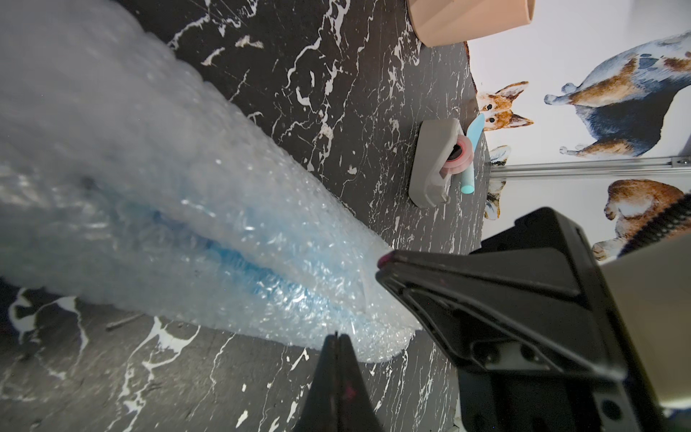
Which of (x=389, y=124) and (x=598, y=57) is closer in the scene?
(x=389, y=124)

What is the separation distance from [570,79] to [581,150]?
23.2 cm

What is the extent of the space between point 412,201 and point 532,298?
0.878ft

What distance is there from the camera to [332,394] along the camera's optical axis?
65 millimetres

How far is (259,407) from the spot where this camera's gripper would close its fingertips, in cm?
12.7

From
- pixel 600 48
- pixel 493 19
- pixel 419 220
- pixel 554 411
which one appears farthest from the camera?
pixel 600 48

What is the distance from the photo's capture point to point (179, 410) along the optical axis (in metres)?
0.14

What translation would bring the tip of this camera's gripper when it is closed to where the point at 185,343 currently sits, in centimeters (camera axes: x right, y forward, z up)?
(-8.5, 4.0, -1.9)

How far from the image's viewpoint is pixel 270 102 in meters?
0.17

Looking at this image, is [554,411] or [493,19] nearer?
[554,411]

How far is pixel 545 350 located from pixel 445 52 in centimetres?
45.9

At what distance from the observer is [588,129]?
0.59m

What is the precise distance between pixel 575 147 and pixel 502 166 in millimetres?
177

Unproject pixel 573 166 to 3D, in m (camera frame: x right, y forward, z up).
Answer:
(0.675, 0.687, 0.120)

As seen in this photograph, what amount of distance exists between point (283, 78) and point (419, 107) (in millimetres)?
238

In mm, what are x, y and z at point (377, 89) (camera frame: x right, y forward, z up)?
(44, 265, 125)

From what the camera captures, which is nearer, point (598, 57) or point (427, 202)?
point (427, 202)

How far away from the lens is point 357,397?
0.06m

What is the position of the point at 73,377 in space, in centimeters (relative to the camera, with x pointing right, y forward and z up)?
(-11.3, 10.3, -6.7)

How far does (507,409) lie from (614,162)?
86.1cm

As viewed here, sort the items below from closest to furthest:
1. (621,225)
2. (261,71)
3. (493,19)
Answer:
1. (261,71)
2. (493,19)
3. (621,225)

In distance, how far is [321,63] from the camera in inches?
7.93

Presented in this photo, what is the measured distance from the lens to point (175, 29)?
0.12 meters

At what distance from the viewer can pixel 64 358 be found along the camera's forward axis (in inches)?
3.98

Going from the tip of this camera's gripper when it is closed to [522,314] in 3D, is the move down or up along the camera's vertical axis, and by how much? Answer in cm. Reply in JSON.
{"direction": "up", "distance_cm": 1.7}

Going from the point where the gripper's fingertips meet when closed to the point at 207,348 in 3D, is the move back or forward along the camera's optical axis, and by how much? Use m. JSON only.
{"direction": "forward", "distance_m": 0.049}

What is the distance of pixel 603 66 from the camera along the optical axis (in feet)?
1.56
